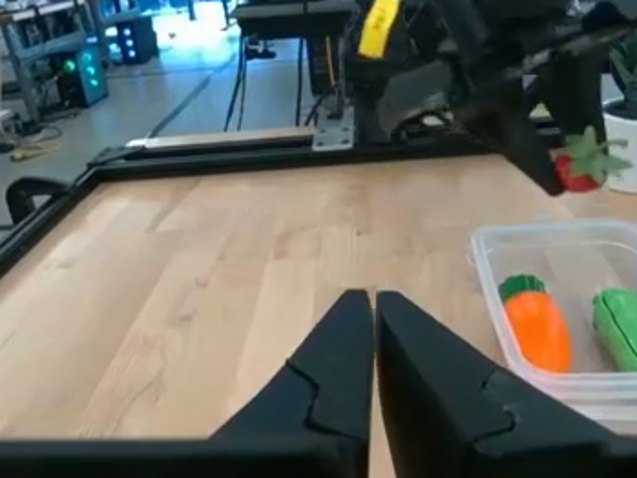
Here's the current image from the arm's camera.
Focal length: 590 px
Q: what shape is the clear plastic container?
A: it's a shallow box with rounded corners.
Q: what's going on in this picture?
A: a robot's wrist camera looks over a wooden table where another dark gripper holds up a toy strawberry near a clear container of toy vegetables, with a workshop-like room behind.
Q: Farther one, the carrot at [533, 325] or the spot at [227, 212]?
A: The spot at [227, 212]
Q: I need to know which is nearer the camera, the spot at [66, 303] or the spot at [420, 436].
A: The spot at [420, 436]
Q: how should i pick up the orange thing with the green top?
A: come down from above and close the jaws gently across its orange body, keeping clear of the container's walls.
